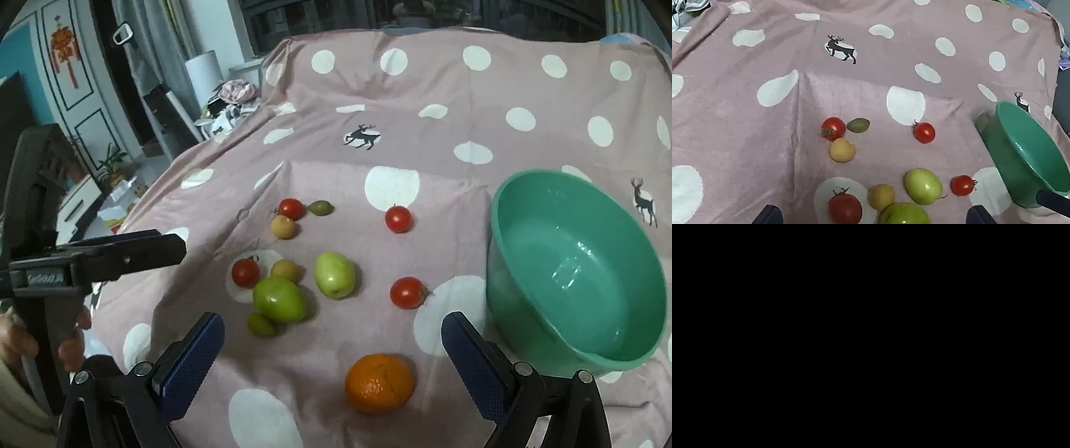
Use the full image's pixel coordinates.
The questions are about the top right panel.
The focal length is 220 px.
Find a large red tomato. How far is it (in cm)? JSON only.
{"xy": [845, 210], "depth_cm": 18.8}
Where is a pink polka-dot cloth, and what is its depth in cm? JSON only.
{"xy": [740, 133], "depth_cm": 21.6}
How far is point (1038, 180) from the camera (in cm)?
23.9
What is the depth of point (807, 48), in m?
0.355
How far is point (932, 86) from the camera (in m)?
0.441
